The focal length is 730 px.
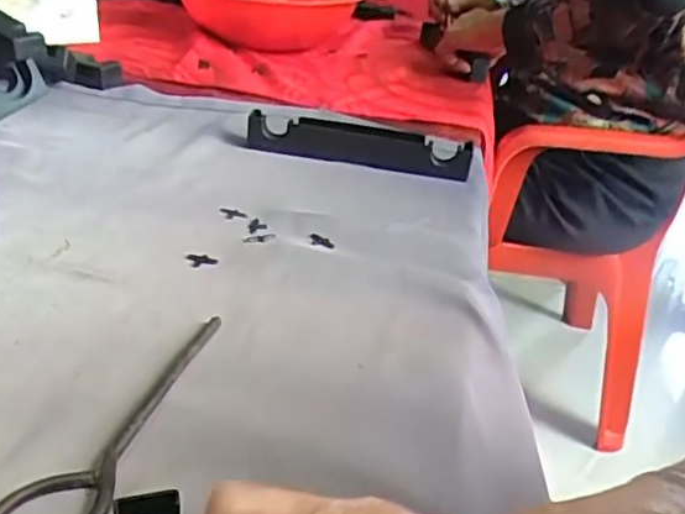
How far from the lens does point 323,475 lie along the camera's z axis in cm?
32.9

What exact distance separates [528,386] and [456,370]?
924mm

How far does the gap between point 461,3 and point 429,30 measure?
57 mm

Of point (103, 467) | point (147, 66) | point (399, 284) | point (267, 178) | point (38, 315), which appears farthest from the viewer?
point (147, 66)

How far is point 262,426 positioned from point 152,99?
0.47 m

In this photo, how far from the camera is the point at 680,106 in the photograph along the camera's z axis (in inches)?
36.21

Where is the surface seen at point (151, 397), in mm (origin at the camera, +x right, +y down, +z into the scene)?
(-95, 69, 362)

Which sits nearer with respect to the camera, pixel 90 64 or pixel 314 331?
pixel 314 331

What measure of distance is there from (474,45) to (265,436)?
678mm

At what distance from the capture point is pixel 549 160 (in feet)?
2.99

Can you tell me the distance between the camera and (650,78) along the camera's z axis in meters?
0.88

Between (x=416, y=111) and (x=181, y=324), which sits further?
(x=416, y=111)

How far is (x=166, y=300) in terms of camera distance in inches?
17.32

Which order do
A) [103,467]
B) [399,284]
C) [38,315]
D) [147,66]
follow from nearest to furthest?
[103,467] < [38,315] < [399,284] < [147,66]

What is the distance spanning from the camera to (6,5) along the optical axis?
820mm

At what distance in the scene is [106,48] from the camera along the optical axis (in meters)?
0.88

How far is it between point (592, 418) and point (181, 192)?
0.91 metres

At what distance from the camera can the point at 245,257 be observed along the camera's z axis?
488 mm

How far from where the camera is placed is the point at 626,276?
41.48 inches

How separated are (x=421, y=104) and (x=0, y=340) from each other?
547mm

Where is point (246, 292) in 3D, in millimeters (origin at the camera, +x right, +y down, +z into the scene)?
(-59, 22, 451)

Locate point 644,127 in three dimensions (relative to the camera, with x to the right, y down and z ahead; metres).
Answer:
(0.372, -0.159, 0.910)

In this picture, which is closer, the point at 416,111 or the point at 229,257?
the point at 229,257
